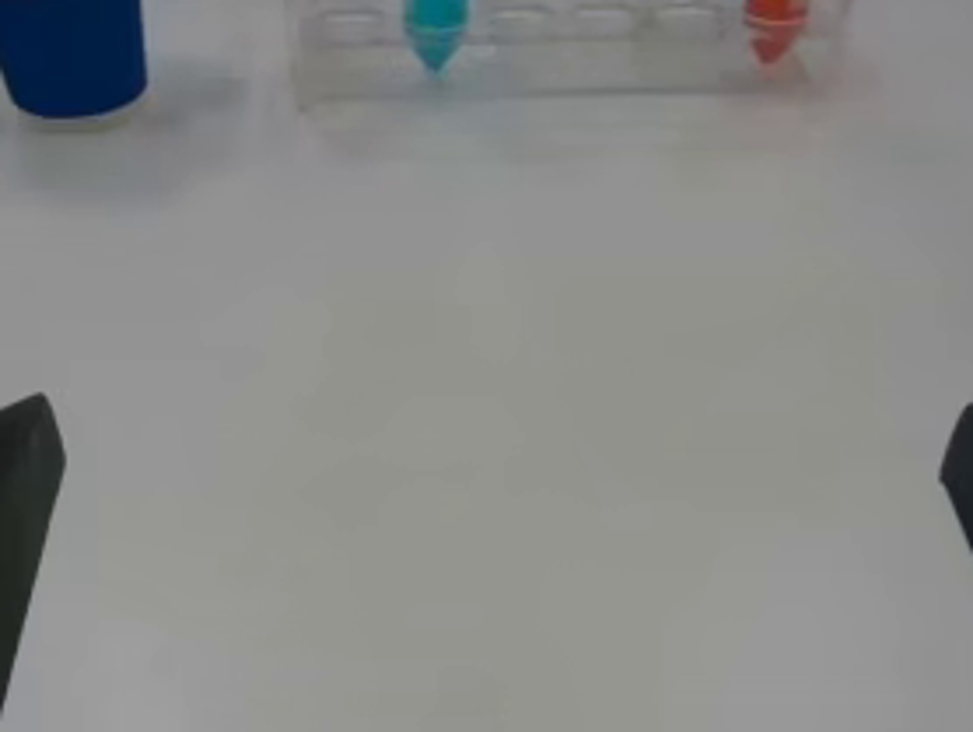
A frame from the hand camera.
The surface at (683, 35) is 1.6 cm above the table.
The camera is 22.7 cm above the table.
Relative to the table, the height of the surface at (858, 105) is 0.0 cm.
